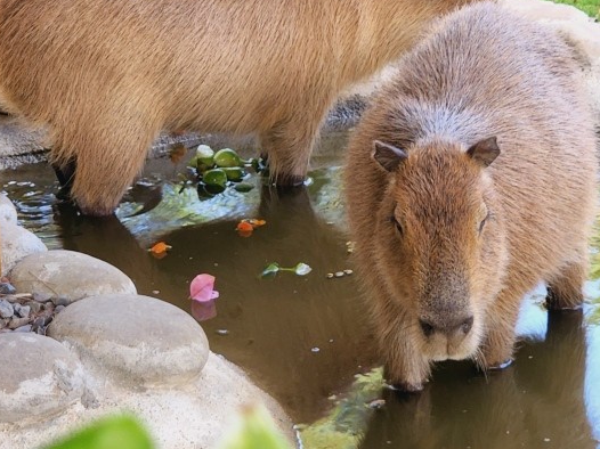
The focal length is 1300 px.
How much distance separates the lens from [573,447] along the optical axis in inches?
134

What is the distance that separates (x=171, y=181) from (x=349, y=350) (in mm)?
1445

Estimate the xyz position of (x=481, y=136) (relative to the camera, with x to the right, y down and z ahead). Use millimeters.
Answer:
(497, -242, 3521)

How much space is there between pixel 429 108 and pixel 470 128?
0.14 metres

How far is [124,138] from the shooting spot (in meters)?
4.63

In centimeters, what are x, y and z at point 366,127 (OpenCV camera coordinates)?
(20, -29, 381)

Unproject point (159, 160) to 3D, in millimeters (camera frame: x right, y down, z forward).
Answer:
(-573, -263, 5323)

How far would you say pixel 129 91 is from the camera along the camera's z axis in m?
4.63

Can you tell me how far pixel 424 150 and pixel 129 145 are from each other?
5.40 feet

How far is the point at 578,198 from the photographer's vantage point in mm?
3782

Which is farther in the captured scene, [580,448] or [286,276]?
[286,276]

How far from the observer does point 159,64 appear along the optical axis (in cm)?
465

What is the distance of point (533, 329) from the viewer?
402cm

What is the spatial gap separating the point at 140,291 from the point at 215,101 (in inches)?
34.9

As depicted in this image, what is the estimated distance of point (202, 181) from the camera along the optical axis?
16.7ft

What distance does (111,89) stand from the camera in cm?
460

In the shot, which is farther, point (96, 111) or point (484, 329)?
point (96, 111)

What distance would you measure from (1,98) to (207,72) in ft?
2.45

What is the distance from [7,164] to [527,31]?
222 cm

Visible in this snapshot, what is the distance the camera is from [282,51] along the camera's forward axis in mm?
4913

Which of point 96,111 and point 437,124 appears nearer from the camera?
point 437,124
